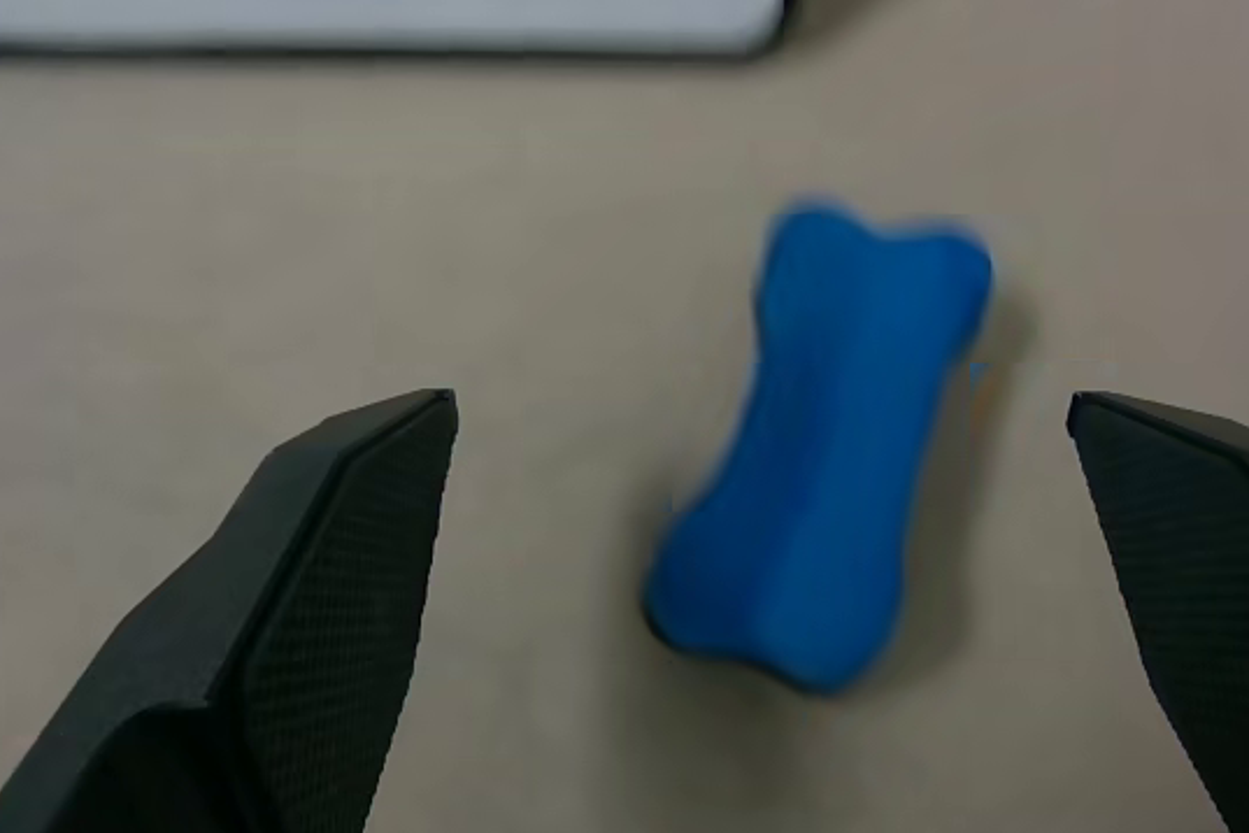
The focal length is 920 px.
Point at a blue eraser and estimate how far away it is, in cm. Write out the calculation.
Location: (826, 440)
Opposite edges: (751, 663), (890, 231)
Size in pixels = √((890 − 751)² + (663 − 231)²) = 454 px
True size ≈ 6.9 cm
Distance from the camera = focal length × true size ÷ size in pixels = 920 × 6.9 ÷ 454 = 14.0 cm
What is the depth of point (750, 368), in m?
0.15
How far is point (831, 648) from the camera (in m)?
0.12
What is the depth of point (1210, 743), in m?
0.07
